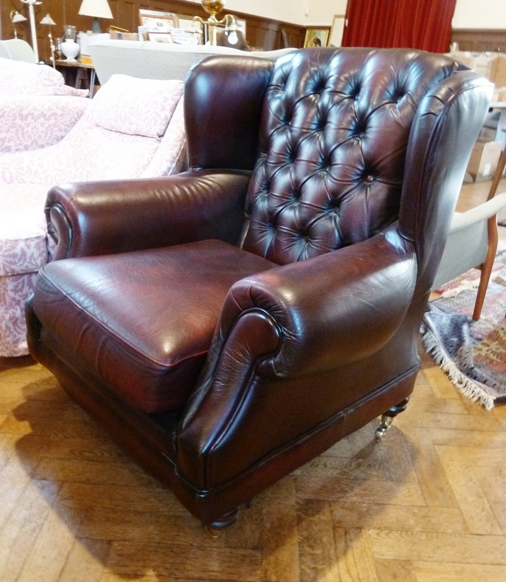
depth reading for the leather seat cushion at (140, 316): 5.3 feet.
